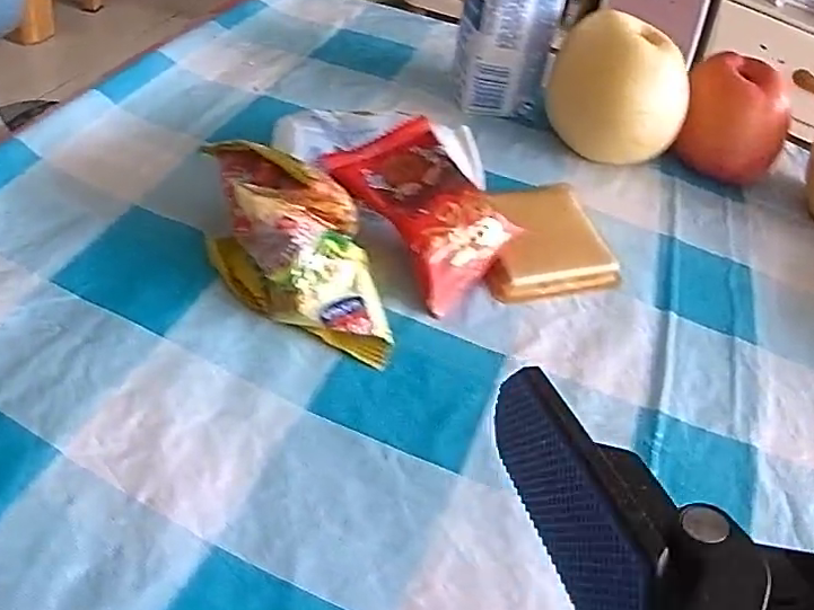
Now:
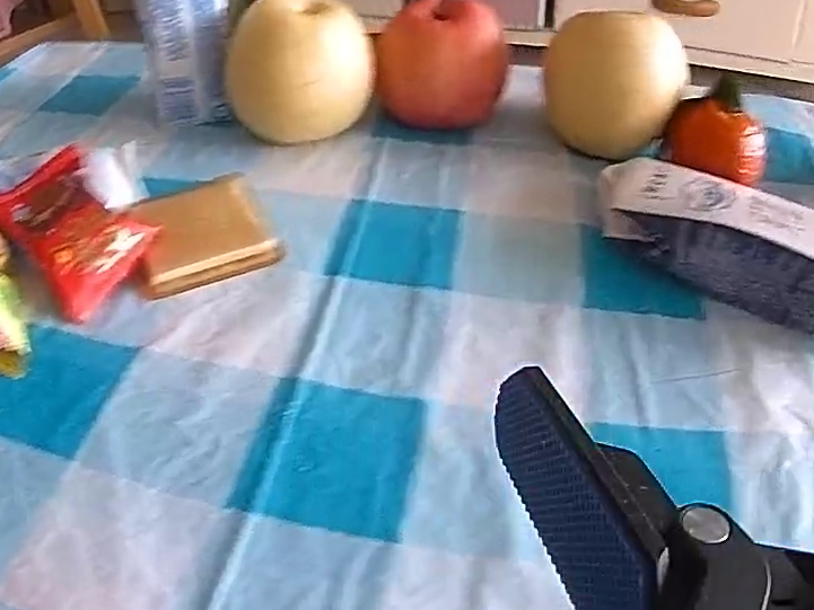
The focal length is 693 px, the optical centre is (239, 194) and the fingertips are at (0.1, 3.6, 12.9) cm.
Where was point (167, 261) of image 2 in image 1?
[522, 265]
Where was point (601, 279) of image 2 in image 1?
out of view
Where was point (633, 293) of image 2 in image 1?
out of view
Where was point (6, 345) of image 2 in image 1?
[374, 331]
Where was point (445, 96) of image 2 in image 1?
[742, 154]
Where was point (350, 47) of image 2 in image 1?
[679, 86]
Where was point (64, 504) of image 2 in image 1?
[460, 522]
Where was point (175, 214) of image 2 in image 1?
[522, 216]
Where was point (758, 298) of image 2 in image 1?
out of view
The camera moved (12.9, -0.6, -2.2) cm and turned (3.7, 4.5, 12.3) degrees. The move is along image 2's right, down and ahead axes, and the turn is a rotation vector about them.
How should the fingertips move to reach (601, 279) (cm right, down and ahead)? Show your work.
Match in image 1: out of view, so can't triangulate
Depth by eye ~ 25.9 cm
Right of the camera ~ 15.1 cm
Down from the camera ~ 3.6 cm
Offset = (right, down, depth) - fingertips = (15.1, 3.6, 25.9) - (0.1, 3.6, 12.9) = (15.0, 0.0, 13.0) cm
Would the fingertips close on that exact spot? no
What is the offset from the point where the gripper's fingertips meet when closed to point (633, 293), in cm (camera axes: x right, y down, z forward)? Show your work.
Match in image 1: out of view, so can't triangulate
Depth by eye ~ 24.9 cm
Right of the camera ~ 16.2 cm
Down from the camera ~ 4.1 cm
Offset = (right, down, depth) - fingertips = (16.2, 4.1, 24.9) - (0.1, 3.6, 12.9) = (16.1, 0.5, 12.0) cm
Would the fingertips close on that exact spot? no
